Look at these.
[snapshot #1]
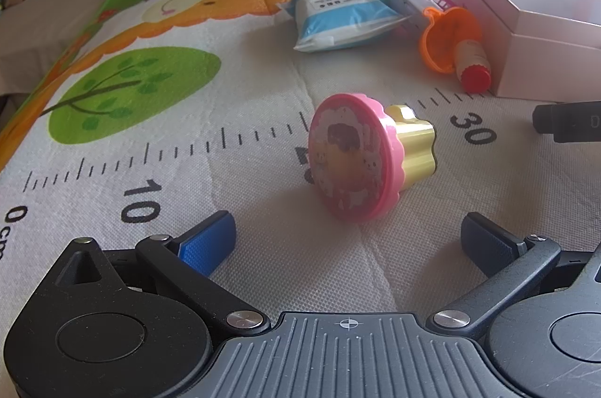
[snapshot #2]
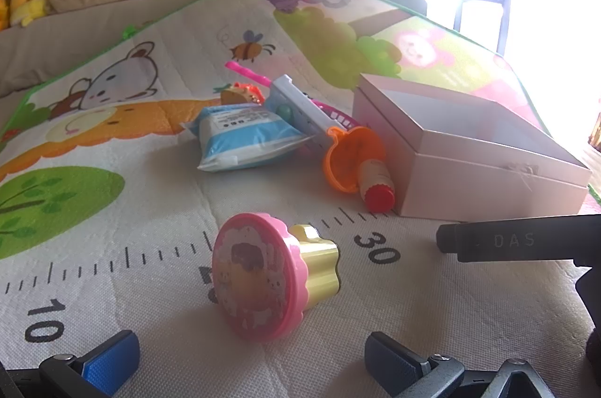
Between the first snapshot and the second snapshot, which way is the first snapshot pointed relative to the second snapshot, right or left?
left

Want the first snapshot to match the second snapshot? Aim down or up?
up

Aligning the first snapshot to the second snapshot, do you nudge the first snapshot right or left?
left

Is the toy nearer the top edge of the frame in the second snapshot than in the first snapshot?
no

